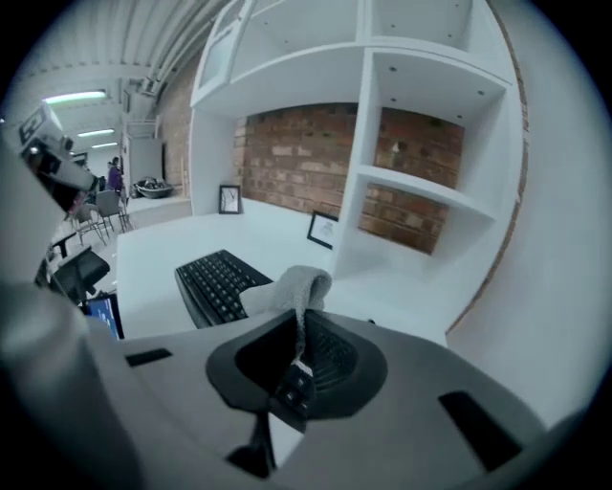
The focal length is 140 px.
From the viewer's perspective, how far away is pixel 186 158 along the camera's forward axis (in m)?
1.158

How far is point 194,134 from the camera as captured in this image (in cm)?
47.7

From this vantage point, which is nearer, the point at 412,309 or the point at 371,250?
the point at 412,309

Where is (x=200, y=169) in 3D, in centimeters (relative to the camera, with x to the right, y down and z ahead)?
(-49.9, -33.8, 57.3)

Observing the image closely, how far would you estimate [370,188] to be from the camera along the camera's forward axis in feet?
1.626

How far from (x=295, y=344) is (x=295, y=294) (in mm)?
40

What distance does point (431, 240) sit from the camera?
16.99 inches

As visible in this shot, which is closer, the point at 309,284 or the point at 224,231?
the point at 309,284

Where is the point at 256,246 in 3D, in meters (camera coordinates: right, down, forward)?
(-0.151, 0.020, 0.450)

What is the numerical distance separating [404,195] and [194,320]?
0.661m

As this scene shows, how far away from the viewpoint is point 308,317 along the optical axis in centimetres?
9.6

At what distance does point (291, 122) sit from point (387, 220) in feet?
1.950

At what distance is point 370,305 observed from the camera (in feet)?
0.906

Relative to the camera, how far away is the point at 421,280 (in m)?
0.365

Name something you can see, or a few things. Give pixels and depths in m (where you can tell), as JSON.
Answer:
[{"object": "keyboard", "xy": [212, 281], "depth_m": 0.256}, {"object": "cloth", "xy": [289, 287]}]

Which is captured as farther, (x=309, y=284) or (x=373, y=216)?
(x=373, y=216)

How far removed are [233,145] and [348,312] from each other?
912 mm

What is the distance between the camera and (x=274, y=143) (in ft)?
2.065
